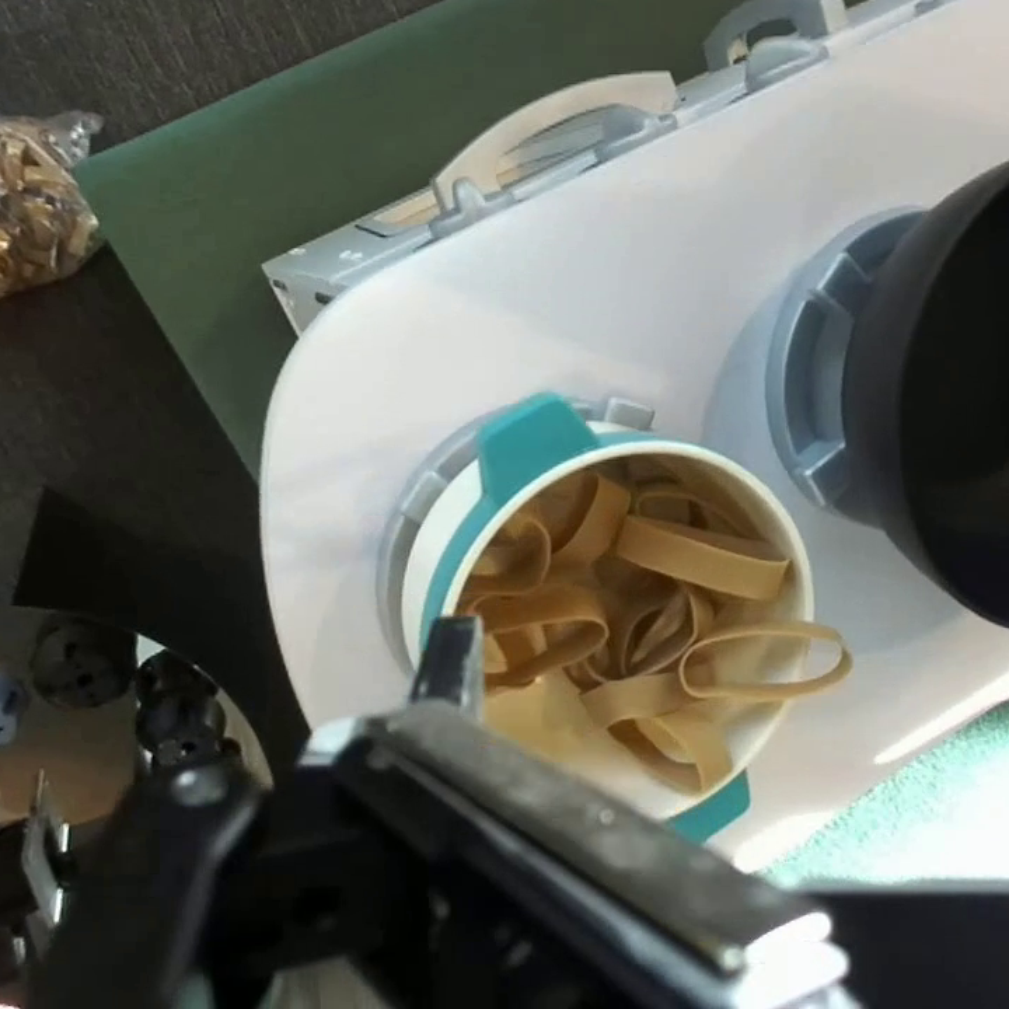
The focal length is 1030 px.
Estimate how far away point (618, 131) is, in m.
0.410
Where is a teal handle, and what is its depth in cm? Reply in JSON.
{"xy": [529, 439], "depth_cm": 28.2}
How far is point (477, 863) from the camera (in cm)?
9.1
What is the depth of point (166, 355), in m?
1.099
